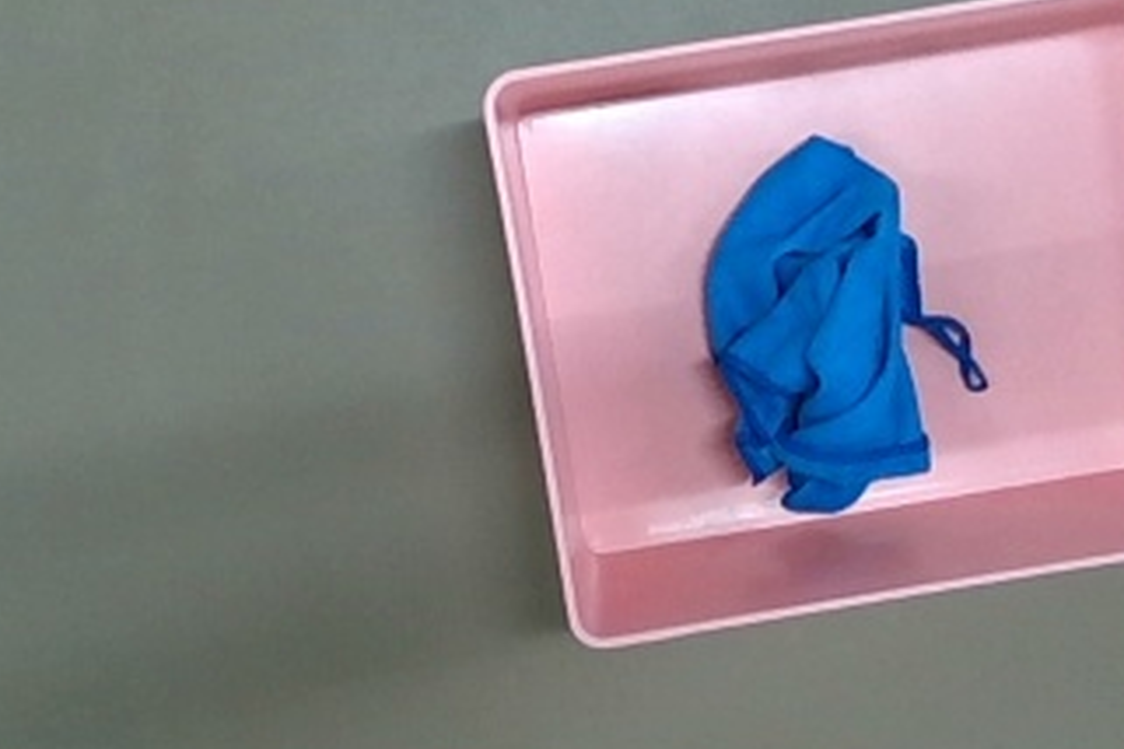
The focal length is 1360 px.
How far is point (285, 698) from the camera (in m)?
0.666
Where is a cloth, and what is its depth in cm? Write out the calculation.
Pixel: (814, 267)
Edges: (752, 185), (894, 475)
Size in pixels = √((894 - 752)² + (475 - 185)²) = 323 px
Physical size ≈ 14.8 cm
Depth = focal length · physical size / size in pixels = 1360 · 14.8 / 323 = 62.3 cm
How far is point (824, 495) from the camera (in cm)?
64.6
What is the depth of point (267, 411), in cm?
64.3
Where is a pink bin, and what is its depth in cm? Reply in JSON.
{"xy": [1076, 138], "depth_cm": 63.6}
